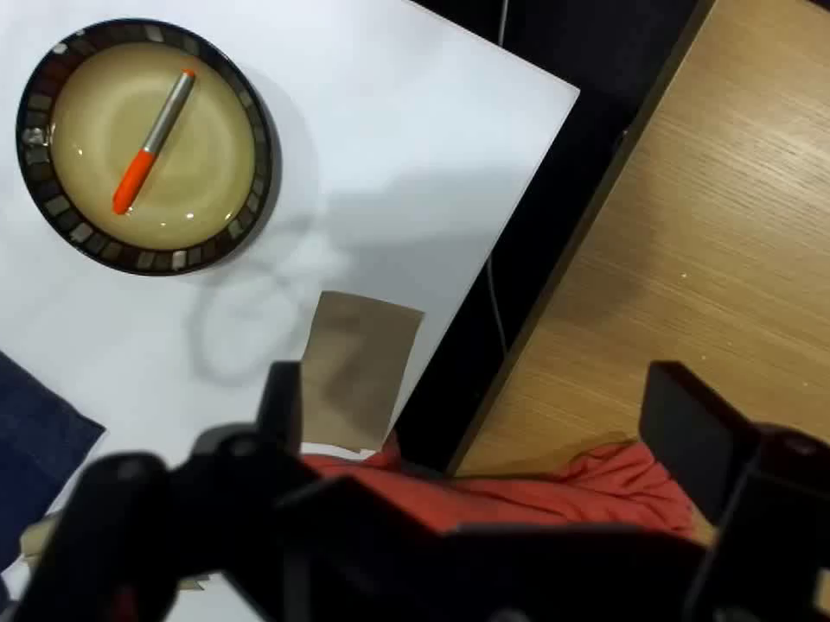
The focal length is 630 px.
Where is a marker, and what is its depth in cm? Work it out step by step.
Location: (153, 142)
Edges: (116, 213), (191, 70)
Size in pixels = √((191 - 116)² + (213 - 70)²) = 161 px
Actual size ≈ 13.8 cm
Depth = focal length · actual size / size in pixels = 630 · 13.8 / 161 = 54.0 cm
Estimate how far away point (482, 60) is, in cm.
53.8
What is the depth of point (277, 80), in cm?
53.8
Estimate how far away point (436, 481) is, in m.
0.676
